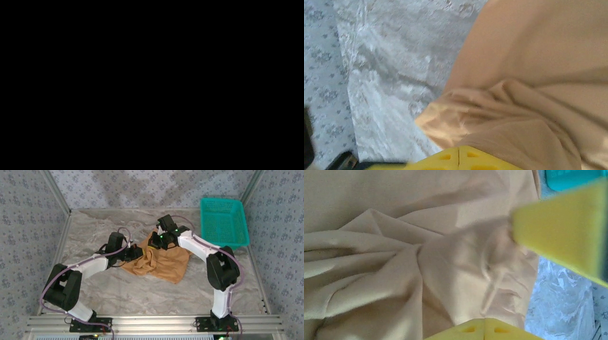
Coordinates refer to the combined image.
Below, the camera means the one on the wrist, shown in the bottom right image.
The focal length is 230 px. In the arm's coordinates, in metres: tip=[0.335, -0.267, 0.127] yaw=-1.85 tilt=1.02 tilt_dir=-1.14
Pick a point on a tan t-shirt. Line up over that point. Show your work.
Tan t-shirt: pixel (409, 212)
Where the gripper would land: (401, 316)
Error right in the picture ≈ 0.021 m
Error up in the picture ≈ 0.074 m
Picture right, in the arm's axes = (cos(yaw), sin(yaw)) = (cos(-1.85), sin(-1.85)) = (-0.276, -0.961)
Picture up, in the arm's axes = (-sin(yaw), cos(yaw)) = (0.961, -0.276)
Move = error right × picture right + error up × picture up = 0.021 × (-0.276, -0.961) + 0.074 × (0.961, -0.276) = (0.065, -0.041) m
Goal = tip + move = (0.335, -0.267) + (0.065, -0.041) = (0.400, -0.308) m
Distance to move = √(0.065² + (-0.041)²) = 0.077 m
Lined up before the move (within 0.02 m)? 0.077 ≥ 0.02, so no
